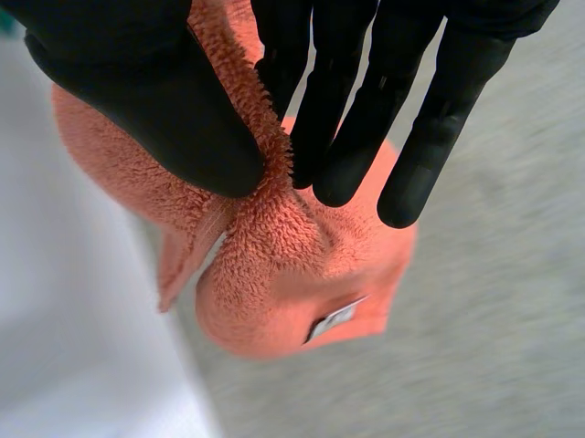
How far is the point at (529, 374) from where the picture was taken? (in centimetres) about 52 centimetres
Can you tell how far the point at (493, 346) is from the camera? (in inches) about 21 inches
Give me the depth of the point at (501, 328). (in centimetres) about 53 centimetres
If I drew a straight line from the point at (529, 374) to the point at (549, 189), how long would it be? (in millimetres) about 271 millimetres
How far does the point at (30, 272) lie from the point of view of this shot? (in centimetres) about 40 centimetres
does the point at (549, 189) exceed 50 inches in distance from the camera no
